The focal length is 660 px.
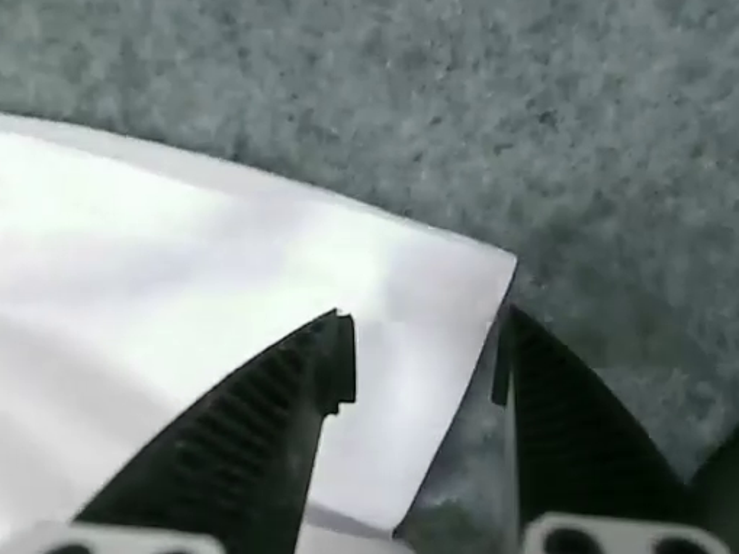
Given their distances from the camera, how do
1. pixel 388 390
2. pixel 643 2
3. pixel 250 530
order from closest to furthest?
pixel 250 530
pixel 643 2
pixel 388 390

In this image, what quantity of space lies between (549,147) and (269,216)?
0.056m

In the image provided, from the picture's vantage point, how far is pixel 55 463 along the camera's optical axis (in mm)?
153

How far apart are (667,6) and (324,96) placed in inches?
2.47

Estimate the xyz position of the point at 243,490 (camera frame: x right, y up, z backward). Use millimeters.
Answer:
(-16, -27, -87)

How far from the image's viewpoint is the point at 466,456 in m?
0.156

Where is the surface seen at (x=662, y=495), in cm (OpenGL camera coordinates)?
(3.7, -2.8, -8.4)

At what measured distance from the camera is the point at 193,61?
0.120 m

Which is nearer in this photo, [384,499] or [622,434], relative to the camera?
[622,434]

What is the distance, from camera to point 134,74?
121 millimetres

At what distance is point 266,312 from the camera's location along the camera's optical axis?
0.456 ft

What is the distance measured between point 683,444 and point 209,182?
0.392 ft

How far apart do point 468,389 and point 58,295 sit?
88 millimetres

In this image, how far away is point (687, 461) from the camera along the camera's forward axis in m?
0.152

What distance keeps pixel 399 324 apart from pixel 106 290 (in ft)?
0.198

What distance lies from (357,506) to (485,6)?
4.53 inches

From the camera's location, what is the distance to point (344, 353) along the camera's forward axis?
122 millimetres

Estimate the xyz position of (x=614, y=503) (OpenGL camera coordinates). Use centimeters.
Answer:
(3.0, -2.8, -8.2)

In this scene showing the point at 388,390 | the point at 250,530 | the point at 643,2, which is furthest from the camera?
the point at 388,390

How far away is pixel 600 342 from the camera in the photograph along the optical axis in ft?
0.463

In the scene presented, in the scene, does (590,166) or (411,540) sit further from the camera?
(411,540)

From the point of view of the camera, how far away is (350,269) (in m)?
0.135

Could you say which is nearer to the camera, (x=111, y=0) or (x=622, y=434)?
(x=622, y=434)
